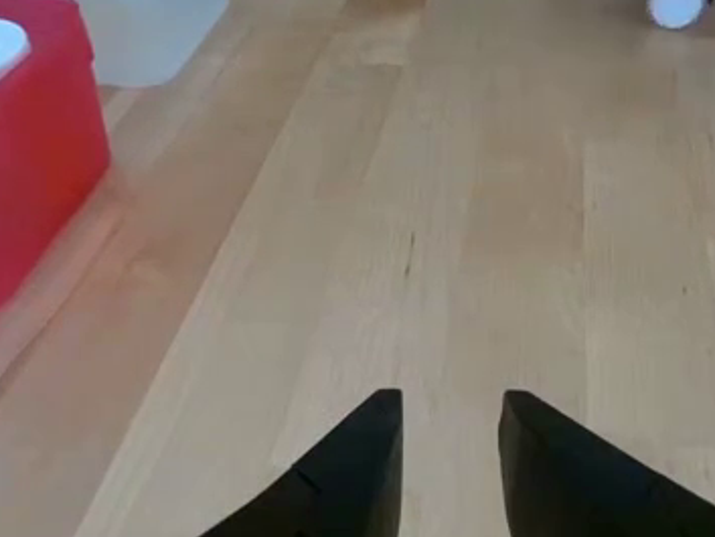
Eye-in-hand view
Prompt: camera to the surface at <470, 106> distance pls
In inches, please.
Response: 12.2

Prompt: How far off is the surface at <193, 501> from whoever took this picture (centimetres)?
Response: 18.0

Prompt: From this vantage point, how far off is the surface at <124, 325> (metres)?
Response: 0.227

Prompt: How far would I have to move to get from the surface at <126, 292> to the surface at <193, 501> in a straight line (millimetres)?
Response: 88

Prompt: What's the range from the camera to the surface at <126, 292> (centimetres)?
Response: 23.7

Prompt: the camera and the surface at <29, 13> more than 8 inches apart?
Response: Yes

